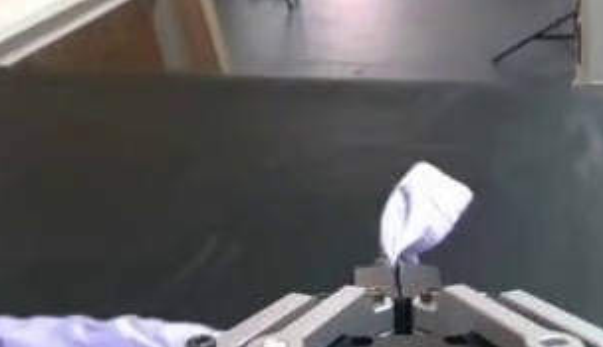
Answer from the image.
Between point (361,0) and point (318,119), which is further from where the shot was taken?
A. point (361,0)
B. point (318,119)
A
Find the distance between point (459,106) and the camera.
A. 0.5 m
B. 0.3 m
A
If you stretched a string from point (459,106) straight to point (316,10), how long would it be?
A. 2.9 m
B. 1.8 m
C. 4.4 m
A
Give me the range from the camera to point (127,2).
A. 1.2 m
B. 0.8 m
A
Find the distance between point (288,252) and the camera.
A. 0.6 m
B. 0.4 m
B
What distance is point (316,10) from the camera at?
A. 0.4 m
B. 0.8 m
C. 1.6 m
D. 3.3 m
D
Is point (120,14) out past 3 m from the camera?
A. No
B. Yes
A
